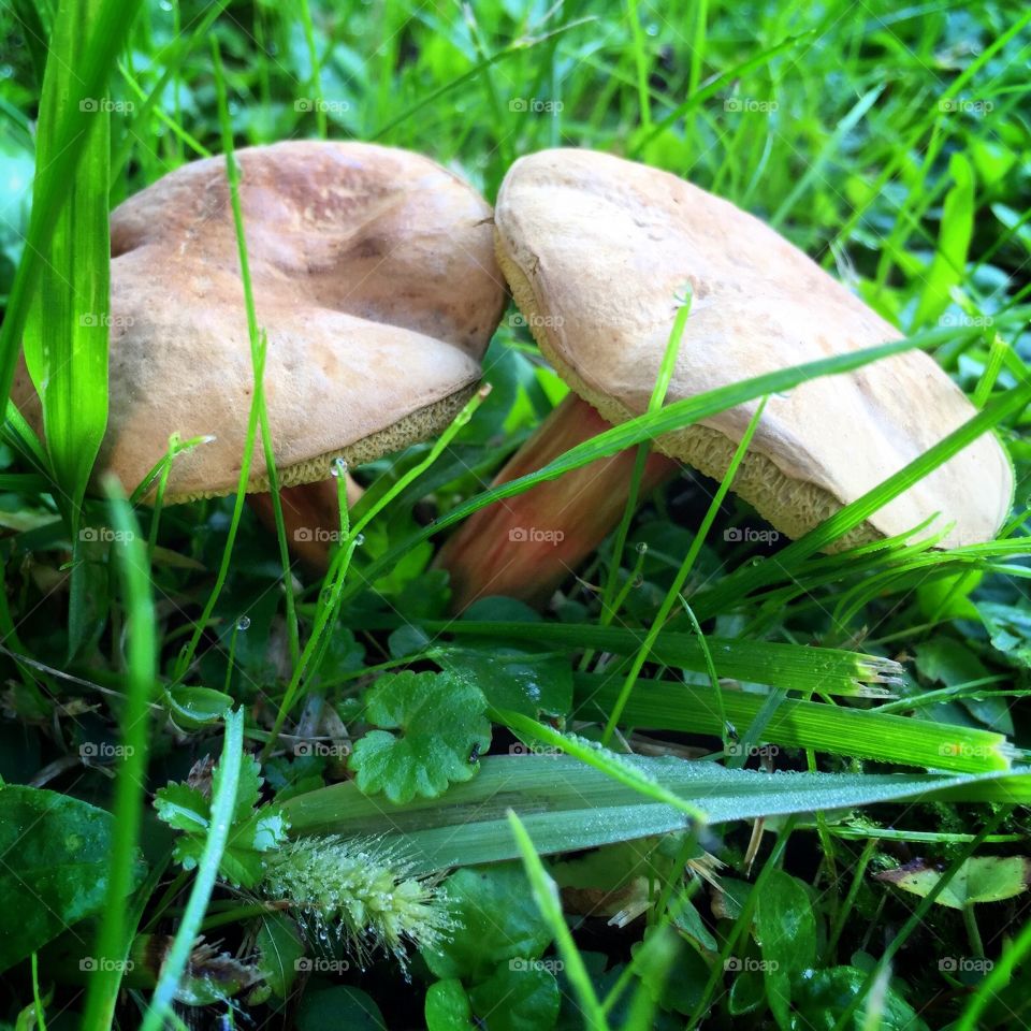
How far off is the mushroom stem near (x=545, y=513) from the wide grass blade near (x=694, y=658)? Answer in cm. 4.0 cm.
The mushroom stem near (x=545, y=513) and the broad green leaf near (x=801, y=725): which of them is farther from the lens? The mushroom stem.
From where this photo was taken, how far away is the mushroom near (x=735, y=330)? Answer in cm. 17.1 cm.
